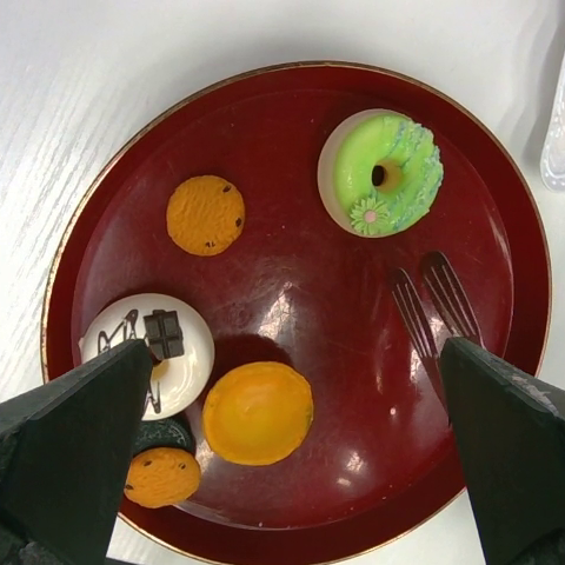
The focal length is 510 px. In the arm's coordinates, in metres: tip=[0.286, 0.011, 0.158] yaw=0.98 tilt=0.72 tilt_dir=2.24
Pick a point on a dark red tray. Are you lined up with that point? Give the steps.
Dark red tray: pixel (288, 284)
Spot straight below the gripper: (229, 267)
Gap right in the image: about 0.034 m
Gap up in the image: about -0.012 m
Image right, in the arm's axes = (cos(yaw), sin(yaw)) = (cos(0.98), sin(0.98)) = (0.557, 0.830)
Image up, in the arm's axes = (-sin(yaw), cos(yaw)) = (-0.830, 0.557)
Move = gap right * image right + gap up * image up = 0.034 * (0.557, 0.830) + (-0.012) * (-0.830, 0.557) = (0.029, 0.022) m
New position = tip + move = (0.286, 0.011) + (0.029, 0.022) = (0.315, 0.033) m
Distance to move = sqrt(0.029^2 + 0.022^2) = 0.036 m
Lined up (within 0.02 m)? 0.036 >= 0.02, so no
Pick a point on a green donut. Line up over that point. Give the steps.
Green donut: pixel (381, 171)
Spot straight below the gripper: (229, 267)
Gap right in the image: about 0.086 m
Gap up in the image: about 0.053 m
Image right, in the arm's axes = (cos(yaw), sin(yaw)) = (cos(0.98), sin(0.98)) = (0.557, 0.830)
Image up, in the arm's axes = (-sin(yaw), cos(yaw)) = (-0.830, 0.557)
Move = gap right * image right + gap up * image up = 0.086 * (0.557, 0.830) + 0.053 * (-0.830, 0.557) = (0.004, 0.101) m
New position = tip + move = (0.286, 0.011) + (0.004, 0.101) = (0.290, 0.112) m
Distance to move = sqrt(0.004^2 + 0.101^2) = 0.101 m
Lined up to begin with (within 0.02 m)? 0.101 >= 0.02, so no
